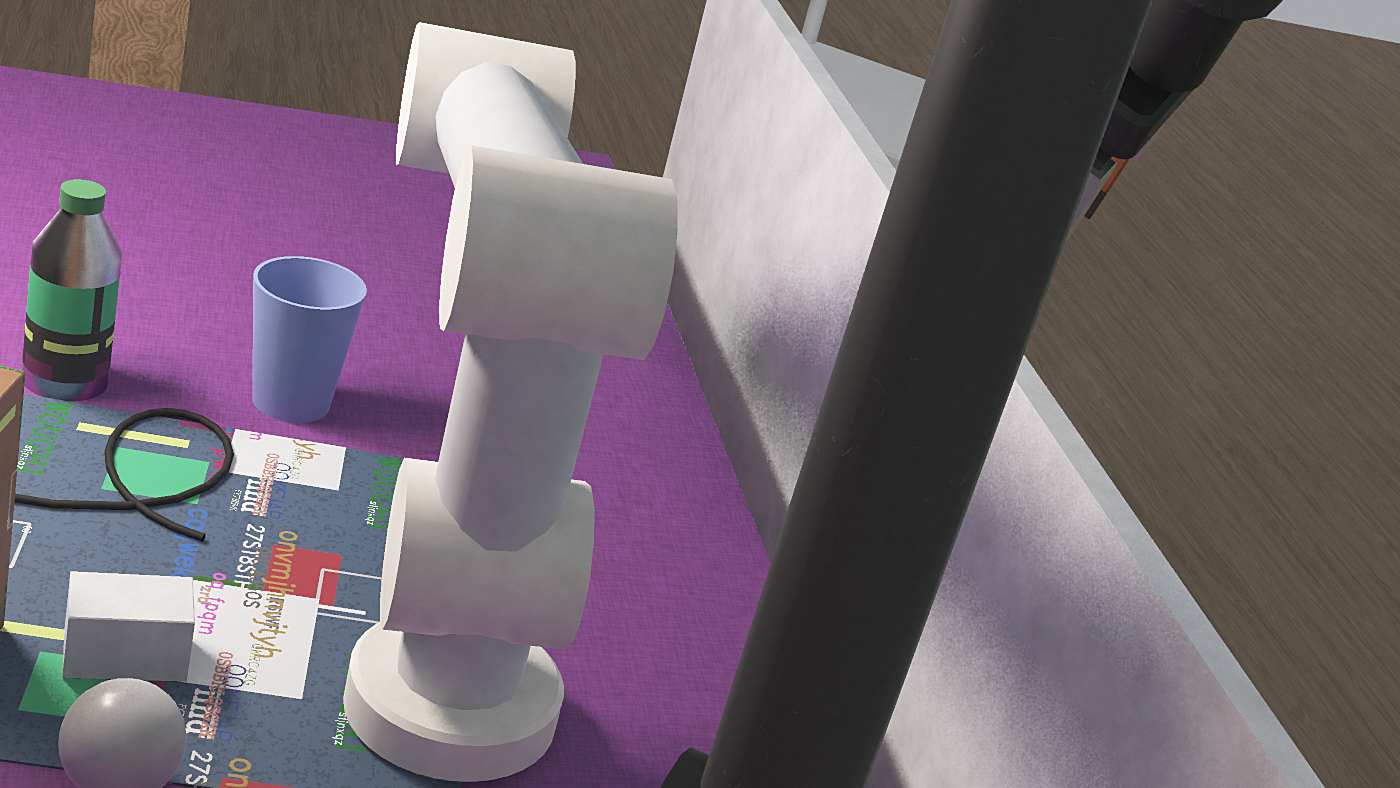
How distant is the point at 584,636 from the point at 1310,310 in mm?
3125

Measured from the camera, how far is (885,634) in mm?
777

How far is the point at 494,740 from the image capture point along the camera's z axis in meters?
1.120

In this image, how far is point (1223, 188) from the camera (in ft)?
15.287

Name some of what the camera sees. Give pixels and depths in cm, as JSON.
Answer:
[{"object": "cup", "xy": [301, 334], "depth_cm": 139.0}]

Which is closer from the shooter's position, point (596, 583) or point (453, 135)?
point (453, 135)

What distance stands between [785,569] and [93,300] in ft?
2.451

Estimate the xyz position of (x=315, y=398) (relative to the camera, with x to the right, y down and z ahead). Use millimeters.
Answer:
(-286, 3, 1430)

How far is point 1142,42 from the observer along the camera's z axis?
1.001m

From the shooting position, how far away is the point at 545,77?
4.294 feet

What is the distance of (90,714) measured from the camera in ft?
3.344

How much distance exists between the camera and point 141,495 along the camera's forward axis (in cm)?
130.6

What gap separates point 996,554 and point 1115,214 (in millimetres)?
3218

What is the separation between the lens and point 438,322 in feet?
5.348

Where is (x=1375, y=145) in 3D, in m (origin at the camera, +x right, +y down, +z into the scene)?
(1.865, -0.686, 5.315)

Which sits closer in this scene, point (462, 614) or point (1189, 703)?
point (1189, 703)

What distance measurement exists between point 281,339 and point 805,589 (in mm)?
718

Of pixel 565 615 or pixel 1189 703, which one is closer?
pixel 1189 703
